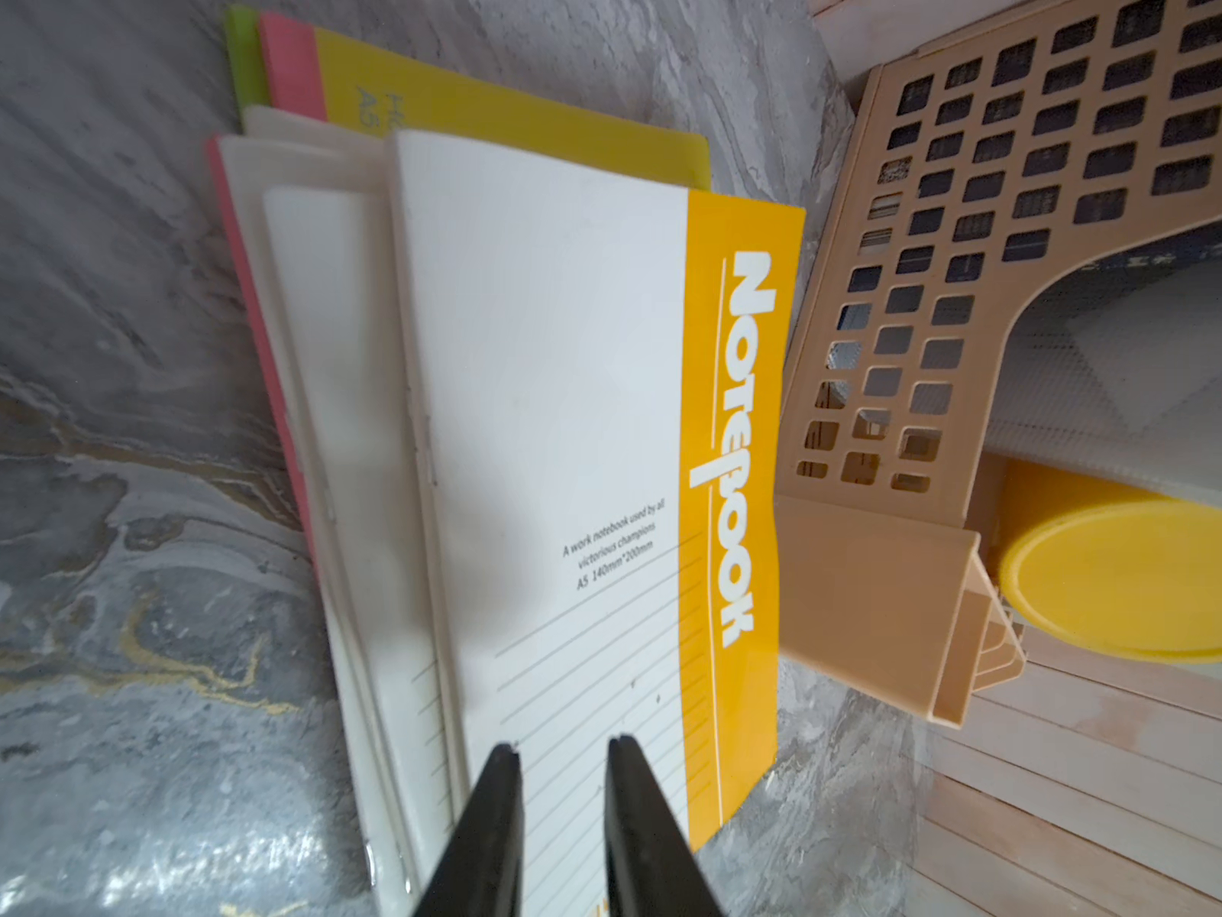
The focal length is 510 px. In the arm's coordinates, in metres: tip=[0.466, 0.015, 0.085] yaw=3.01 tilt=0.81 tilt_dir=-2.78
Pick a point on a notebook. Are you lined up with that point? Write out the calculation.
Notebook: at (557, 444)
Where the gripper would land if lowered straight down: (490, 704)
Gap right in the image ≈ 0.016 m
Gap up in the image ≈ 0.054 m
Image right, in the arm's axes = (cos(yaw), sin(yaw)) = (cos(3.01), sin(3.01)) = (-0.991, 0.131)
Image up, in the arm's axes = (-sin(yaw), cos(yaw)) = (-0.131, -0.991)
Move = gap right * image right + gap up * image up = 0.016 * (-0.991, 0.131) + 0.054 * (-0.131, -0.991) = (-0.023, -0.051) m
New position = tip + move = (0.466, 0.015) + (-0.023, -0.051) = (0.443, -0.036) m
Length of the move = sqrt((-0.023)^2 + (-0.051)^2) = 0.056 m
Lined up (within 0.02 m)? 0.056 >= 0.02, so no
